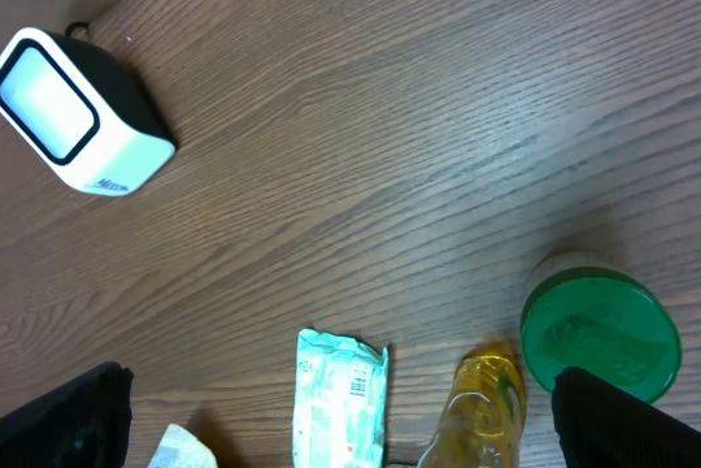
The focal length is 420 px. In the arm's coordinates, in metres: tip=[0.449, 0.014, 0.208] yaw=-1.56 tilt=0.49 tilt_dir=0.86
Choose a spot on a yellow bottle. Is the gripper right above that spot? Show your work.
Yellow bottle: pixel (478, 434)
Where the gripper would land: (468, 252)
Error right in the picture ≈ 0.018 m
Error up in the picture ≈ -0.080 m
Picture right, in the arm's axes = (cos(yaw), sin(yaw)) = (cos(-1.56), sin(-1.56)) = (0.011, -1.000)
Picture up, in the arm's axes = (-sin(yaw), cos(yaw)) = (1.000, 0.011)
Move = error right × picture right + error up × picture up = 0.018 × (0.011, -1.000) + (-0.080) × (1.000, 0.011) = (-0.080, -0.019) m
Goal = tip + move = (0.449, 0.014) + (-0.080, -0.019) = (0.369, -0.005) m
Distance to move = √((-0.080)² + (-0.019)²) = 0.082 m
Lined up (within 0.02 m)? 0.082 ≥ 0.02, so no
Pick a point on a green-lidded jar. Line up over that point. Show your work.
Green-lidded jar: pixel (596, 324)
Where the gripper would land: (468, 252)
Error right in the picture ≈ 0.068 m
Error up in the picture ≈ -0.018 m
Picture right, in the arm's axes = (cos(yaw), sin(yaw)) = (cos(-1.56), sin(-1.56)) = (0.011, -1.000)
Picture up, in the arm's axes = (-sin(yaw), cos(yaw)) = (1.000, 0.011)
Move = error right × picture right + error up × picture up = 0.068 × (0.011, -1.000) + (-0.018) × (1.000, 0.011) = (-0.017, -0.068) m
Goal = tip + move = (0.449, 0.014) + (-0.017, -0.068) = (0.432, -0.054) m
Distance to move = √((-0.017)² + (-0.068)²) = 0.070 m
Lined up already (within 0.02 m)? 0.070 ≥ 0.02, so no
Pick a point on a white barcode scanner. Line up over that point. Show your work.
White barcode scanner: pixel (65, 95)
Where the gripper would land: (468, 252)
Error right in the picture ≈ -0.303 m
Error up in the picture ≈ 0.113 m
Picture right, in the arm's axes = (cos(yaw), sin(yaw)) = (cos(-1.56), sin(-1.56)) = (0.011, -1.000)
Picture up, in the arm's axes = (-sin(yaw), cos(yaw)) = (1.000, 0.011)
Move = error right × picture right + error up × picture up = -0.303 × (0.011, -1.000) + 0.113 × (1.000, 0.011) = (0.110, 0.304) m
Goal = tip + move = (0.449, 0.014) + (0.110, 0.304) = (0.559, 0.318) m
Distance to move = √(0.110² + 0.304²) = 0.323 m
Lined up already (within 0.02 m)? 0.323 ≥ 0.02, so no
